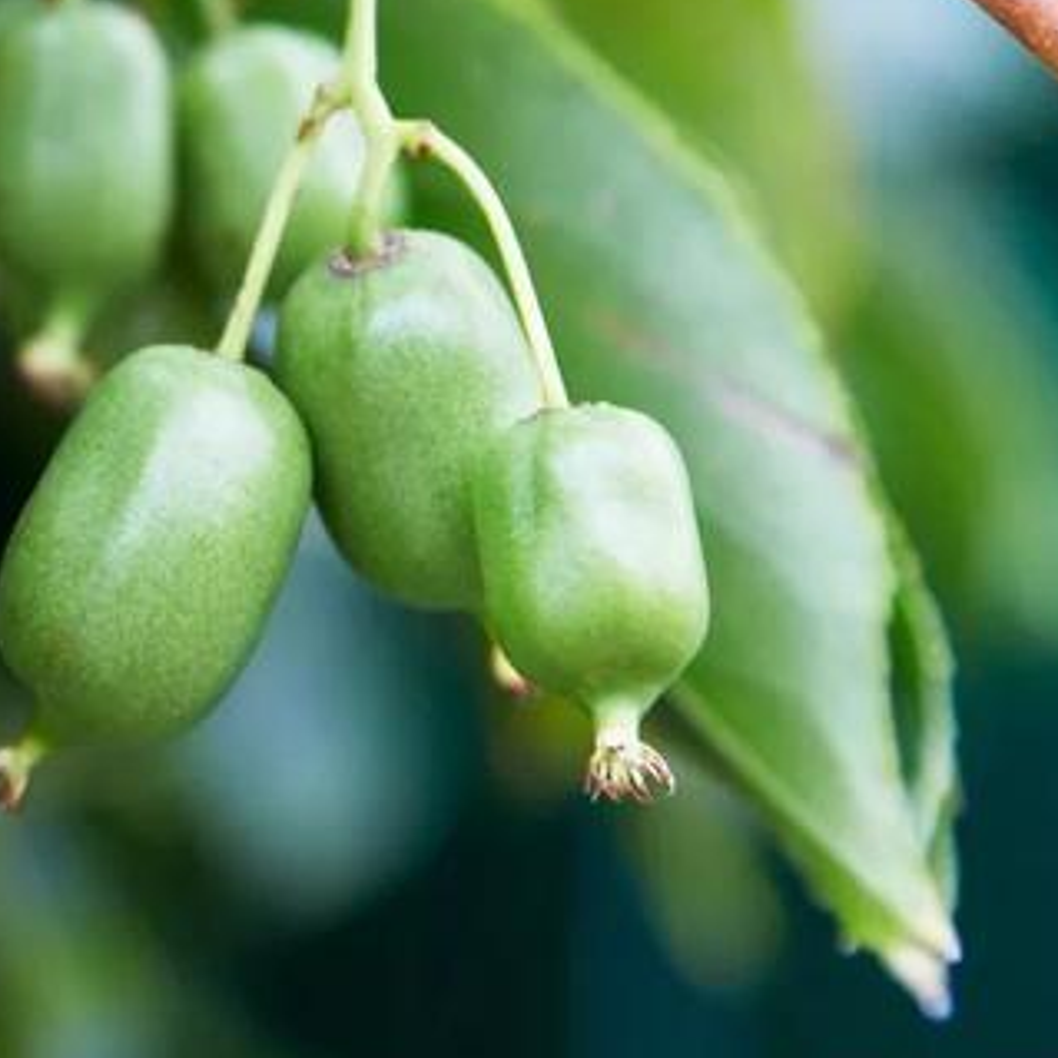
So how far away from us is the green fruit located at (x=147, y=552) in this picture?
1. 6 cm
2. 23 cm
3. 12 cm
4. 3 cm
2
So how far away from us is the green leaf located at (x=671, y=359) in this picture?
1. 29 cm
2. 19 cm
1
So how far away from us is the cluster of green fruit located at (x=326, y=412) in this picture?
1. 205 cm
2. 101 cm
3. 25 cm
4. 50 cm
3
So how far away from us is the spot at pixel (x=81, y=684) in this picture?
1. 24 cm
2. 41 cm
1
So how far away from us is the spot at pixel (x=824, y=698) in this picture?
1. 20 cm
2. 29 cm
2
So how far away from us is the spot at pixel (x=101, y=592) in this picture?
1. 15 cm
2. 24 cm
2
